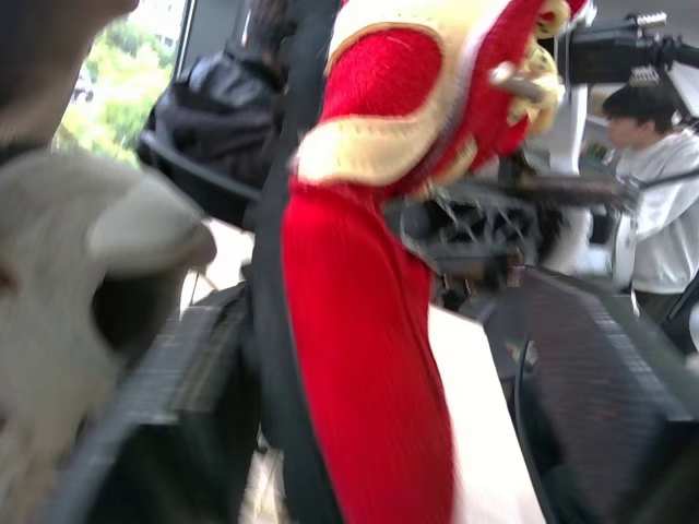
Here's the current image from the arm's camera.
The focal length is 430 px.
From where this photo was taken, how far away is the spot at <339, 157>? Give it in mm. 75 mm
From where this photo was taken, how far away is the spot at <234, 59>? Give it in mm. 869 mm
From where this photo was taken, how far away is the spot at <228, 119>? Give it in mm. 800 mm
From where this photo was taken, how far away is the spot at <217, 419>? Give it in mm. 60 mm
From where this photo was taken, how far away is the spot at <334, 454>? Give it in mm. 63 mm
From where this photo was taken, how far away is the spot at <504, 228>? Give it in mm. 141 mm
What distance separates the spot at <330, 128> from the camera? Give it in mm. 78 mm
